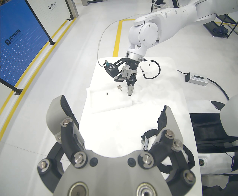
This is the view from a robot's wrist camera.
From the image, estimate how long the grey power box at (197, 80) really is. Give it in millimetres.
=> about 297 mm
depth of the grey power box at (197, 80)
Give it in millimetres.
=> about 1187 mm
